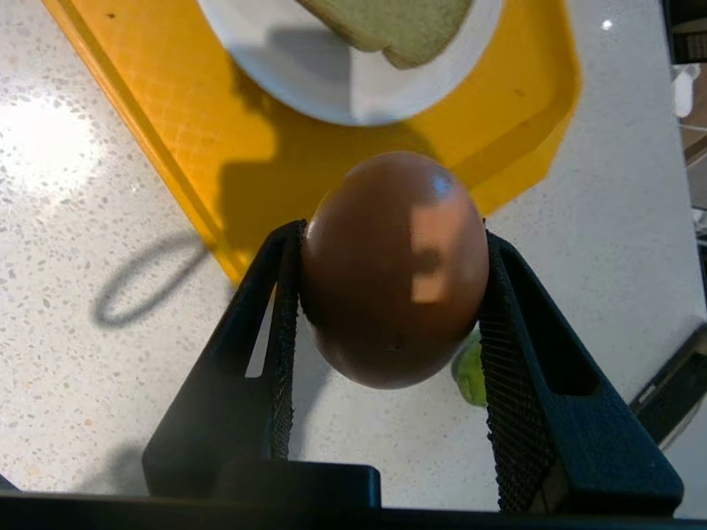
**Question:** How far from the point at 38,455 is the point at 516,104? [cm] Round it. Say it as you would aloud.
**Answer:** Forty-one centimetres

**Question:** How far from the point at 208,441 is the point at 648,315? [cm] Round it. Say it as you would aloud.
**Answer:** Fifty-one centimetres

**Question:** Which one is farther, camera-wise: the point at 38,455 or the point at 208,441?
**Answer:** The point at 38,455

**Question:** Is the point at 516,104 nearer to the point the photo was taken from than the point at 247,419? True or false?
**Answer:** False

**Question:** How far is the point at 384,144 to the point at 538,85? [cm] Round it. Say it as you would aloud.
**Answer:** Fourteen centimetres

**Question:** What distance is the point at 538,85 from the camera at? [cm] Round it. Say it as you would aloud.
**Answer:** Thirty-seven centimetres

**Question:** The point at 384,144 is how far from the camera? [cm] Round it. Say it as you would aloud.
**Answer:** Thirty-three centimetres

**Question:** camera to the point at 648,315 distance pls
[cm] Round it. Say it as you would aloud.
**Answer:** Forty-seven centimetres

